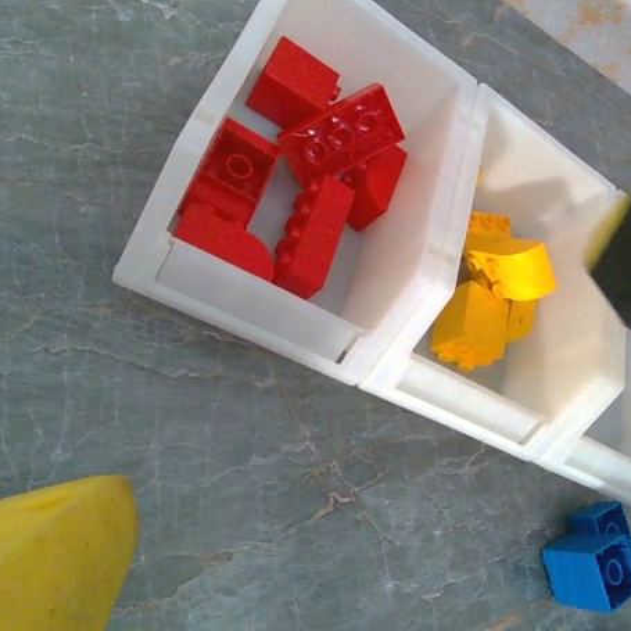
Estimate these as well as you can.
### Suppose you drive the end effector forward by 400mm. Would you still come up short of the yellow lego at (469, 339)? (Y/N)
N.

### Suppose you drive the end effector forward by 330mm. Would you still come up short of the blue lego at (591, 574)? (Y/N)
N.

### Suppose you drive the end effector forward by 600mm. Would you still come up short of the small red lego at (296, 86)? (Y/N)
N.

